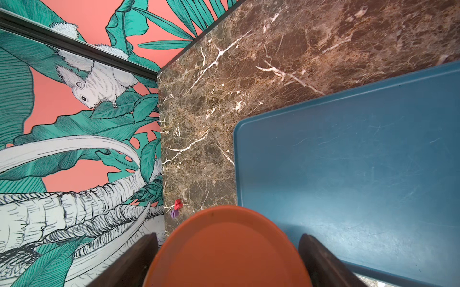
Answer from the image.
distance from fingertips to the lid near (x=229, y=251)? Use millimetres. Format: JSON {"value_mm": 19}
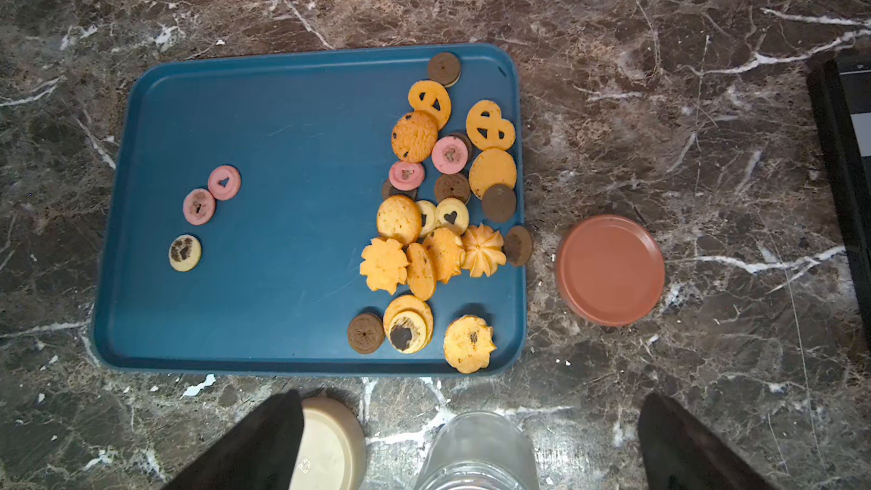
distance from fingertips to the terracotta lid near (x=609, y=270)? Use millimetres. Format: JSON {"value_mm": 217}
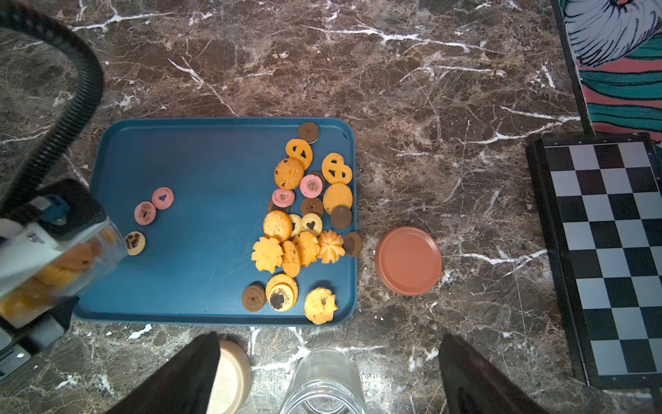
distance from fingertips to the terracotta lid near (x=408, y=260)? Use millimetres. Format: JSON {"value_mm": 224}
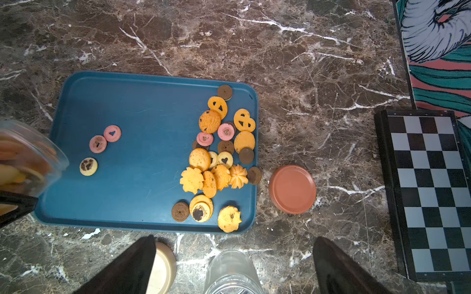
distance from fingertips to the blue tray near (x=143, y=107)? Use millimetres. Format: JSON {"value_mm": 320}
